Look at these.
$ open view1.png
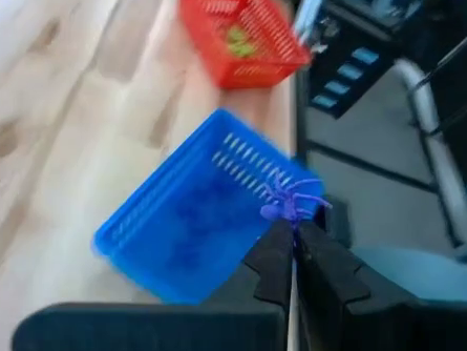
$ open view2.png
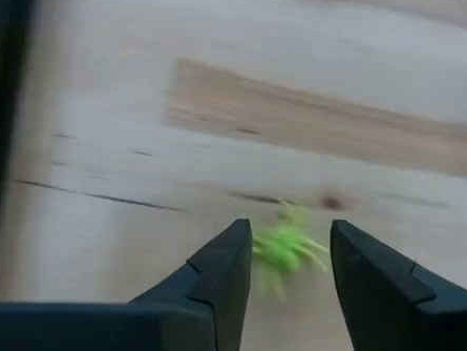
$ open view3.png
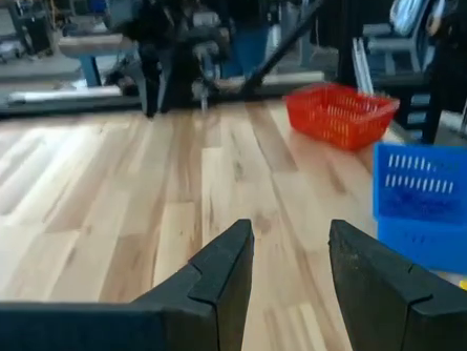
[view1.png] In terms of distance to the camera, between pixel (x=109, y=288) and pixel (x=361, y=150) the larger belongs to pixel (x=361, y=150).
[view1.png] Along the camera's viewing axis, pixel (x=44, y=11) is 14 in out.
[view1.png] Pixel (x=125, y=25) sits 15 in from the camera.
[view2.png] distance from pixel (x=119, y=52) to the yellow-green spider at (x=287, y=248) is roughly 4 in
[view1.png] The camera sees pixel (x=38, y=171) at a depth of 10 in.
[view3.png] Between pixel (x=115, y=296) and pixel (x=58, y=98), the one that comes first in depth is pixel (x=115, y=296).
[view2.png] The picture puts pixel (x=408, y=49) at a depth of 5 in.
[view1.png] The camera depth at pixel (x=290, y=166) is 11 in.
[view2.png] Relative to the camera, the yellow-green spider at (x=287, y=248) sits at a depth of 5 in.
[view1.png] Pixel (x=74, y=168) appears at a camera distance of 11 in.
